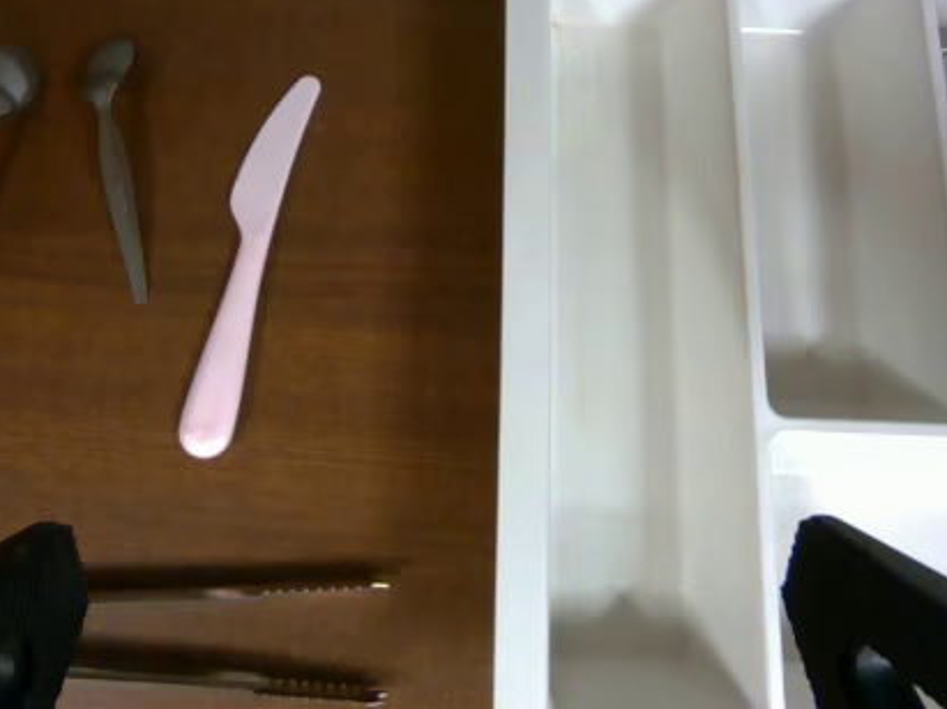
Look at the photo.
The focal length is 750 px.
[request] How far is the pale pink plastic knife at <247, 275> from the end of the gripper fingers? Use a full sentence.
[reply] The distance separating the pale pink plastic knife at <247, 275> from the fingertips is 24.0 cm.
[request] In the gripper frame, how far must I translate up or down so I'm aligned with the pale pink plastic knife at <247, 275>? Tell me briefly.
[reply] Move 5.9 cm down.
